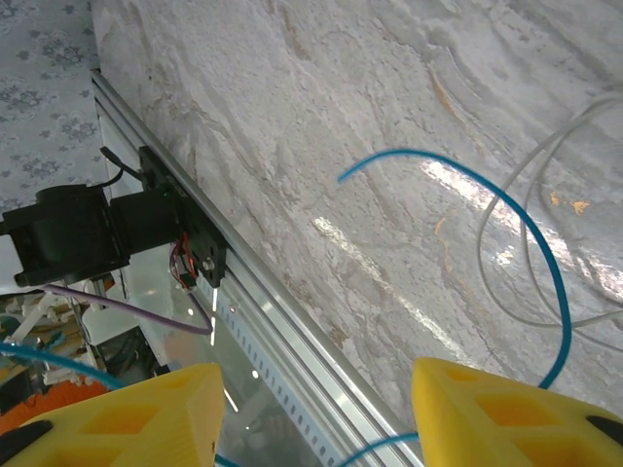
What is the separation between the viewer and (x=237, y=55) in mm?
254

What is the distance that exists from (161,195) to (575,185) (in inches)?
14.50

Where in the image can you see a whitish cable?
[525,245]

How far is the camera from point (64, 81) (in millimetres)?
553

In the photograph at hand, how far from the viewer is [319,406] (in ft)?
1.024

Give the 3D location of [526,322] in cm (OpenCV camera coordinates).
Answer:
(8.6, 3.6, 15.1)

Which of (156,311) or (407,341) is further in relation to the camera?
(156,311)

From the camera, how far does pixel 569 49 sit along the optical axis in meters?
0.115

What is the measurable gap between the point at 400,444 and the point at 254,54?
264 millimetres

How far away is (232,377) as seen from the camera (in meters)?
0.477

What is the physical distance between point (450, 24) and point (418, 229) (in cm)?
8.5

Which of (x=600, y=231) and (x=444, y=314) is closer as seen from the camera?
(x=600, y=231)

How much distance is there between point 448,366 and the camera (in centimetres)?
8.4

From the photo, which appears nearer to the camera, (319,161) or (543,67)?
(543,67)

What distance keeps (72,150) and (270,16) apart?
54.5 cm

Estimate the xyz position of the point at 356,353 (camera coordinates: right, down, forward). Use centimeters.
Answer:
(2.9, 7.9, 24.9)

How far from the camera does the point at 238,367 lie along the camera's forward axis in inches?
17.59

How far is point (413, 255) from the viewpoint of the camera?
187 millimetres
